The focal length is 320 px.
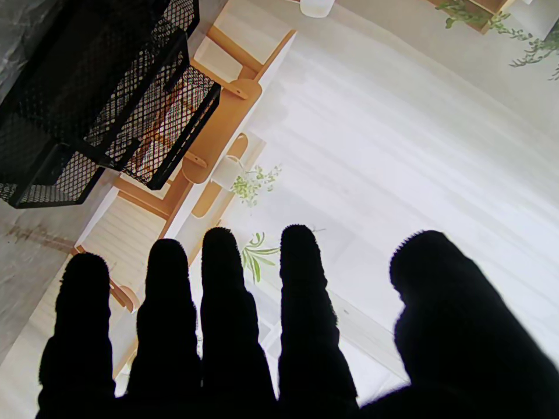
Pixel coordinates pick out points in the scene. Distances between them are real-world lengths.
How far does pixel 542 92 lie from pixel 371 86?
23.3 cm

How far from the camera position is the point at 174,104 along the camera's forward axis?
25.0 centimetres

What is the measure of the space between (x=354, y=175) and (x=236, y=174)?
17.1 cm

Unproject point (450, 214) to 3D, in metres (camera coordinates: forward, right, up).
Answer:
(0.469, 0.236, -0.007)

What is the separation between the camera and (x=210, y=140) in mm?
475

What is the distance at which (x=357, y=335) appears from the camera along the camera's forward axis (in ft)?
1.54

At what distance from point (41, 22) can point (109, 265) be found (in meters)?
0.41

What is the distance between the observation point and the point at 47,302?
48.8 centimetres

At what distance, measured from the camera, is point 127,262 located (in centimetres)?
49.8

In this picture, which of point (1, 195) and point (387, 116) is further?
point (387, 116)

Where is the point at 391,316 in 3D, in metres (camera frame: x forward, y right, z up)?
(0.467, 0.157, -0.152)

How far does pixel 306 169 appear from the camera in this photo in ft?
1.54

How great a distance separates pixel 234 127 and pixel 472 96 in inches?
13.22

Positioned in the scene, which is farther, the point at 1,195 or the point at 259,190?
the point at 259,190

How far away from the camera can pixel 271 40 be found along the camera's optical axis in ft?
1.56

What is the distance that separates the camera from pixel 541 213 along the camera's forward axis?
471 millimetres

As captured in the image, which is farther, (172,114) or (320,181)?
(320,181)

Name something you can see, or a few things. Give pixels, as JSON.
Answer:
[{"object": "rectangular black mesh tray", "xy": [84, 98]}]
